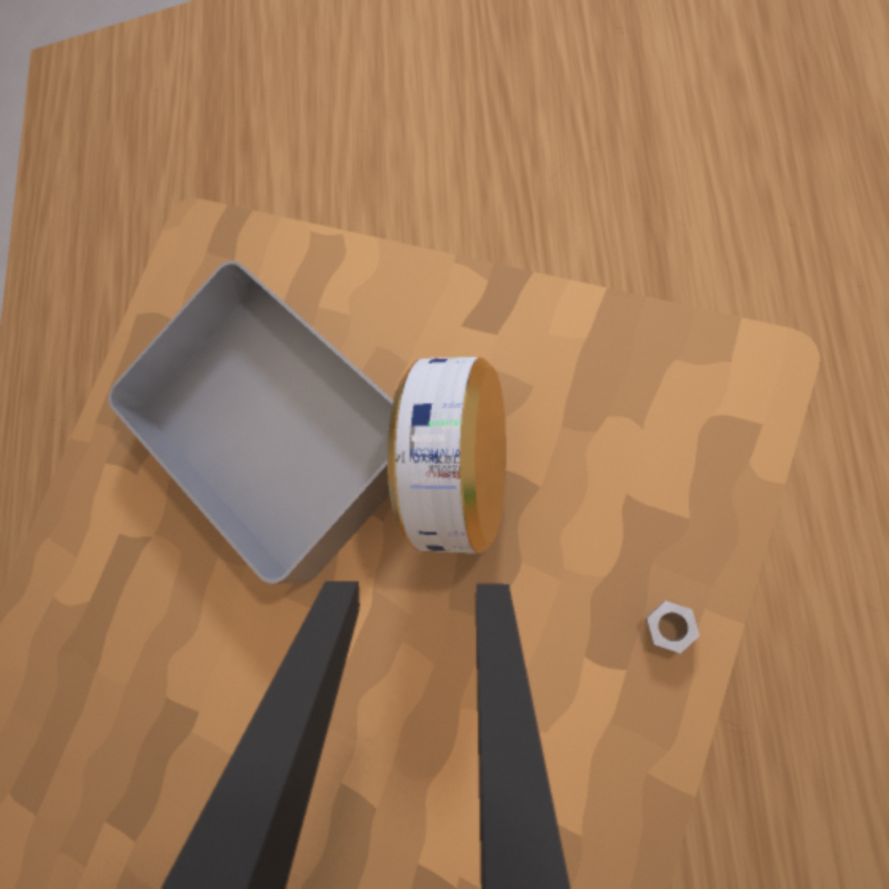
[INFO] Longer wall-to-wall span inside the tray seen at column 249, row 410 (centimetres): 14.8 centimeters
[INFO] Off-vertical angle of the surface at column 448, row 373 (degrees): 51°
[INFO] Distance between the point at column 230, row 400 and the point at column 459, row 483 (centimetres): 18.3 centimeters
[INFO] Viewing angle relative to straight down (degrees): 19°
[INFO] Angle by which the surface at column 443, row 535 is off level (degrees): 62°
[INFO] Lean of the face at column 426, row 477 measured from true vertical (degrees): 66°
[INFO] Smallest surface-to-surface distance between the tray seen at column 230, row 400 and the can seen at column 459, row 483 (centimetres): 0.6 centimeters
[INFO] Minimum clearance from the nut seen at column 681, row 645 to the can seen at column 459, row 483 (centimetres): 7.4 centimeters
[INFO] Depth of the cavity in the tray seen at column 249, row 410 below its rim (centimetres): 3.0 centimeters
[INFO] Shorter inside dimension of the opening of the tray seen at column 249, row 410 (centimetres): 10.2 centimeters
